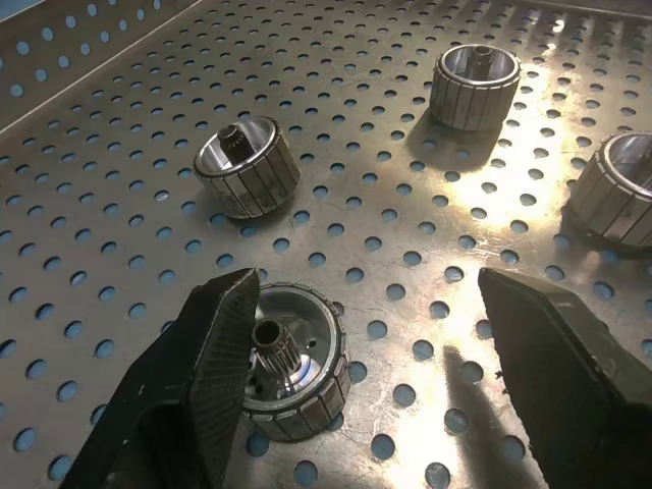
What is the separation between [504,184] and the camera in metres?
0.162

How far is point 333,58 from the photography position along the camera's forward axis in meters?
0.232

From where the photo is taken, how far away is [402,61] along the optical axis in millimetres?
224

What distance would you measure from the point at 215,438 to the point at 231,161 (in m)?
0.105

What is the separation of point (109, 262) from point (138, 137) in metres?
0.078

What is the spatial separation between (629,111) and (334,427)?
200mm

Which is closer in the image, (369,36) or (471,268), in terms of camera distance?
(471,268)

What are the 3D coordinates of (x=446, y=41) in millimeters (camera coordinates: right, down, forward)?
(72, -125, 234)

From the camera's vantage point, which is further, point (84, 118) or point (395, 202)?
point (84, 118)

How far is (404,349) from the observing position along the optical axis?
0.401 ft

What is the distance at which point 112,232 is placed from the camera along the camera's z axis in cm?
16.0

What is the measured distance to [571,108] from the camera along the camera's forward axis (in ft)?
0.622

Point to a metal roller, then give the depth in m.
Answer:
[290, 361], 0.097 m

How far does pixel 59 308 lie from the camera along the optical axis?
14.0 cm

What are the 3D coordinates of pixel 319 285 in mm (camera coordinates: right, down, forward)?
(-3, 13, 138)

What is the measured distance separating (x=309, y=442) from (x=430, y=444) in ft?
0.107

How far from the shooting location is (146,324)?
134 millimetres

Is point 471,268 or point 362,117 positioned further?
point 362,117
